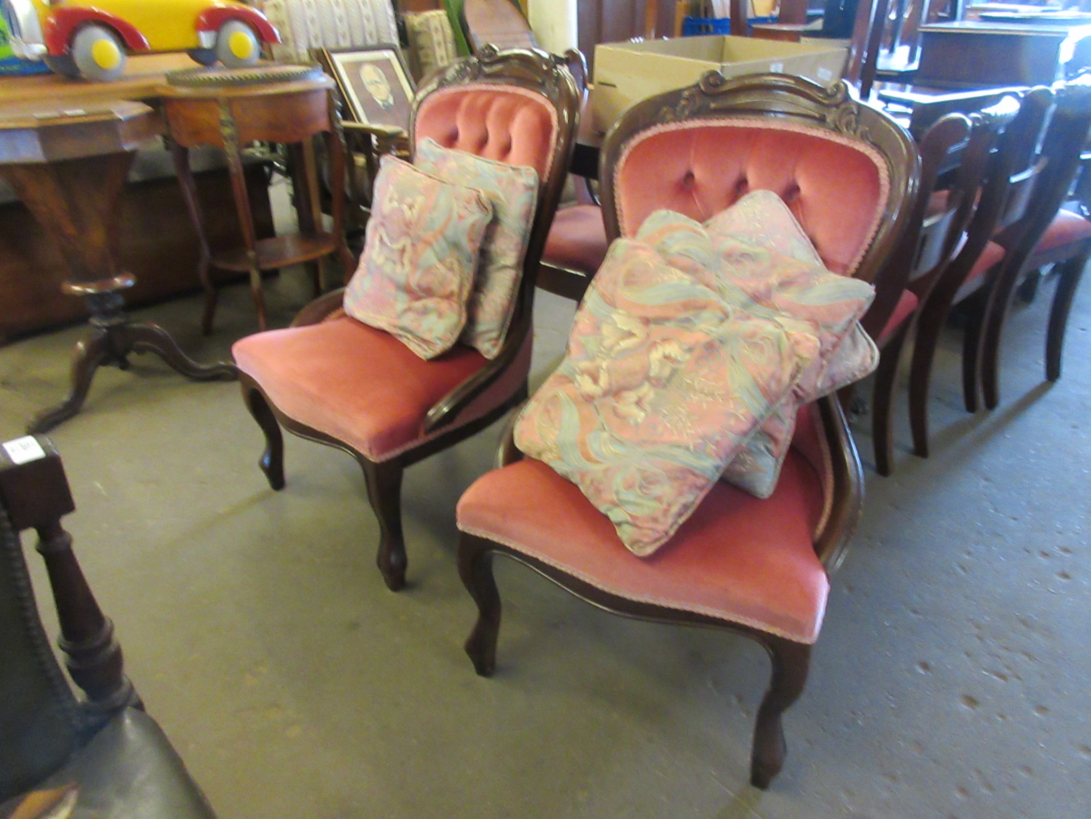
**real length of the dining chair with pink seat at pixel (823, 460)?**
3.3 feet

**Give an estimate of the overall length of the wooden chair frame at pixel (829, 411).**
3.4 feet

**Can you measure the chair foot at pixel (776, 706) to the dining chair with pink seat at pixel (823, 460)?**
1.2 feet

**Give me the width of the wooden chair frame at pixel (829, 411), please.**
1.6 feet

